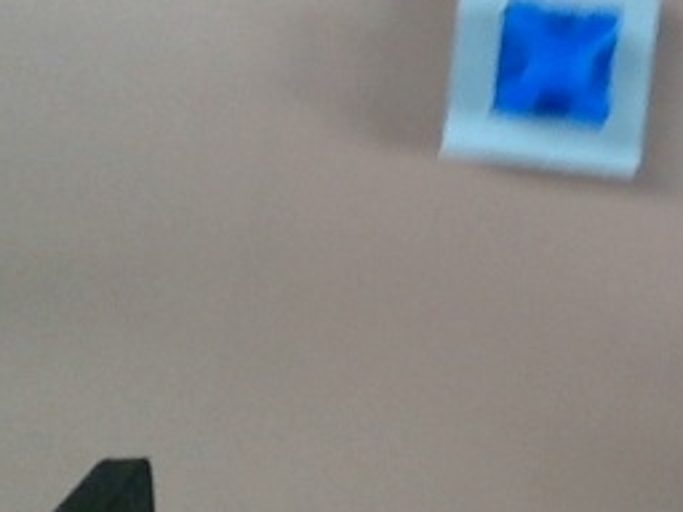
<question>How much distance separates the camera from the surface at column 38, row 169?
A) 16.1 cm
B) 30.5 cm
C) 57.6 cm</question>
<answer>C</answer>
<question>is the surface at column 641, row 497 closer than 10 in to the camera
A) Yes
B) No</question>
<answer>B</answer>
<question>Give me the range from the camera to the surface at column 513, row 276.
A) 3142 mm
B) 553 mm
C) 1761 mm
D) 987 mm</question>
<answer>B</answer>
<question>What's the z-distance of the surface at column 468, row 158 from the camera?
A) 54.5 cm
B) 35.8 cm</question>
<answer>A</answer>
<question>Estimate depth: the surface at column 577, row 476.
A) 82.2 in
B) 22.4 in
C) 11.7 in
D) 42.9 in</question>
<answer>B</answer>
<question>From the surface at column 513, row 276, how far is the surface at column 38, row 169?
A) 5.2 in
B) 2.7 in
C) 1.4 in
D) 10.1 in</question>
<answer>D</answer>
